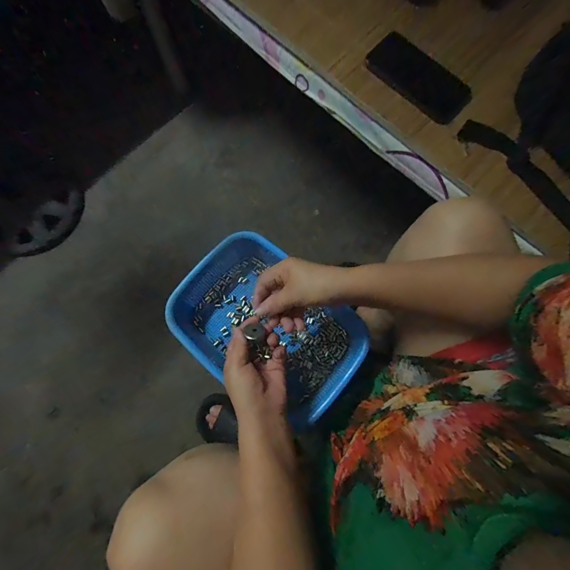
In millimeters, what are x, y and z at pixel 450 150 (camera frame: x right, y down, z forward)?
(257, -209, 465)

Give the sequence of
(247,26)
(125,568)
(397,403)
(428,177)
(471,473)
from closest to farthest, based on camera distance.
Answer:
1. (471,473)
2. (125,568)
3. (397,403)
4. (428,177)
5. (247,26)

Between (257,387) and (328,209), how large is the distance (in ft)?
2.005

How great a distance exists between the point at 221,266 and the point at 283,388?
260mm

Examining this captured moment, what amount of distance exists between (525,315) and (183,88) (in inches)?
38.36

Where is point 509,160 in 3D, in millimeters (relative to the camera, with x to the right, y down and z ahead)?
(334, -185, 447)

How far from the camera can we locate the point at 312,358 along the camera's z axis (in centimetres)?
50.6

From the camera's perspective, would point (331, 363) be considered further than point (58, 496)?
No

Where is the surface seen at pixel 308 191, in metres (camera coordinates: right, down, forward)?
(0.067, -0.271, 0.869)

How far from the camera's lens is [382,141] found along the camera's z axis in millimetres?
487

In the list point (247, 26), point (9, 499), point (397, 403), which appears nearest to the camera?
point (397, 403)

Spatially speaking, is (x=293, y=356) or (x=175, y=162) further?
(x=175, y=162)

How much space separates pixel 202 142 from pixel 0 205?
557mm

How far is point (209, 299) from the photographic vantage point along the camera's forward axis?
20.89 inches

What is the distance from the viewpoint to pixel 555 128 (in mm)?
485

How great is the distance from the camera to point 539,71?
0.451 meters

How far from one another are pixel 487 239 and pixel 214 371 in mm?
404

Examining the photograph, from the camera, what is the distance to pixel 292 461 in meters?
0.337

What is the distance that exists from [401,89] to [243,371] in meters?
0.494

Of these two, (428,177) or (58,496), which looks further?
(58,496)

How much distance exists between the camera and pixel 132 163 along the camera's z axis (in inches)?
35.44

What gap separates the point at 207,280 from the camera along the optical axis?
21.15 inches

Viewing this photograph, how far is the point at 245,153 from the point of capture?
0.912 m
